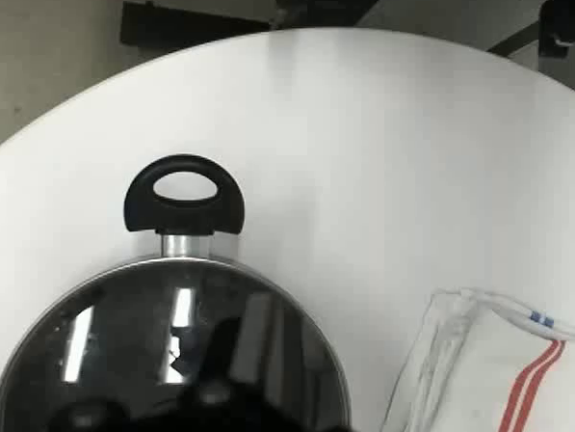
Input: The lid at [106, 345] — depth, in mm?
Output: about 515 millimeters
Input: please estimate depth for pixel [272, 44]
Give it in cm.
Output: about 62 centimeters
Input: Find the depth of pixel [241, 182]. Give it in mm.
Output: about 614 millimeters
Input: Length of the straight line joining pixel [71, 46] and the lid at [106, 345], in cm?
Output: about 97 centimeters
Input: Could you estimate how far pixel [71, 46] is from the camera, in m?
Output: about 1.35 meters
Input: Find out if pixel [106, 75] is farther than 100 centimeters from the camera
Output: yes
